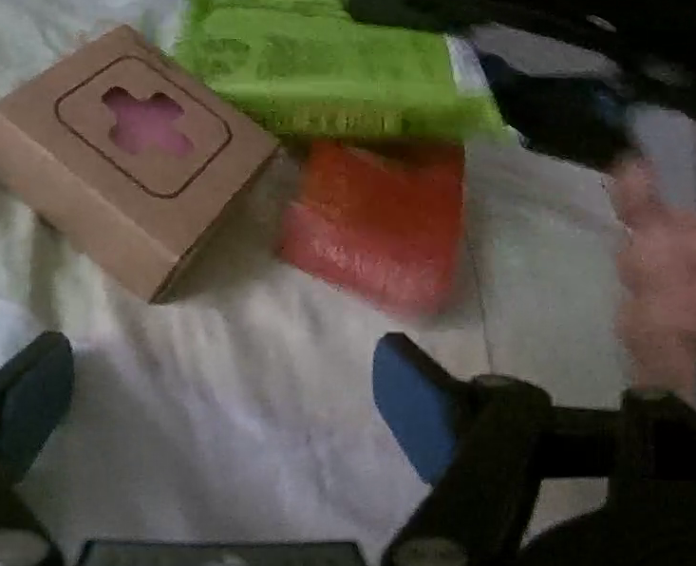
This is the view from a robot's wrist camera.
Operator: The red-orange packet and the point at column 507, row 266: which is further from the camera? If it isn't there, say 'missing'.
Robot: the point at column 507, row 266
Operator: Work out how far the green packet near column 332, row 64 is from the camera's viewpoint. No need to be exact. Write numbers in words. If it isn't there, say 'missing'.
Robot: nine inches
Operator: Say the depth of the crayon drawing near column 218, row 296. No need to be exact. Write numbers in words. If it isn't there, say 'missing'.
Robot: missing
Operator: Is a brown cardboard box in the frame? Write 1 for yes and 0 for no.
Robot: 1
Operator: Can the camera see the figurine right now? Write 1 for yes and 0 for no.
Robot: 0
